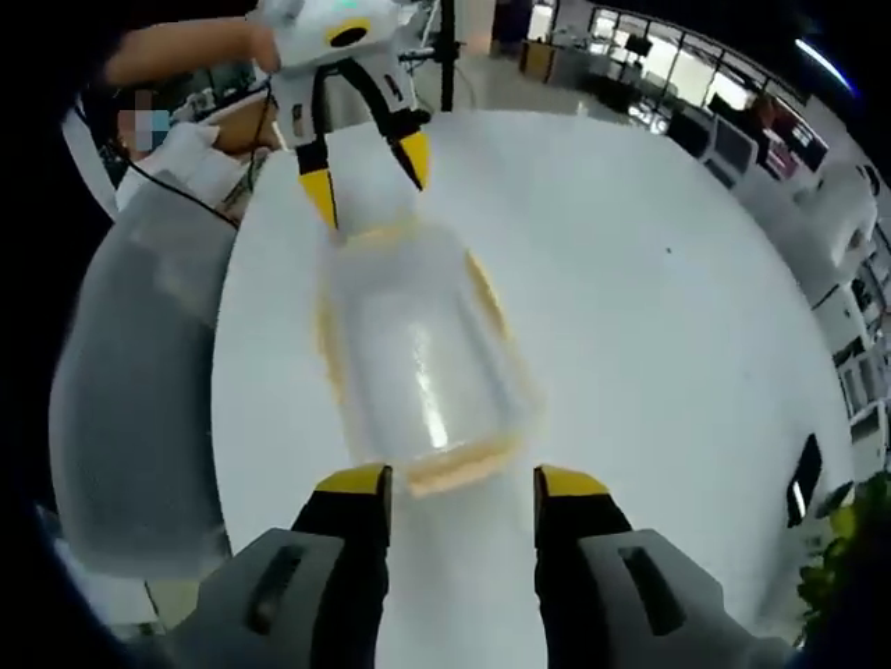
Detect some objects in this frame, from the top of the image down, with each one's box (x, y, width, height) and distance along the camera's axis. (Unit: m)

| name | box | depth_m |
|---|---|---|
| office desk | [212, 112, 640, 557] | 0.250 |
| clear plastic container | [320, 226, 217, 267] | 0.238 |

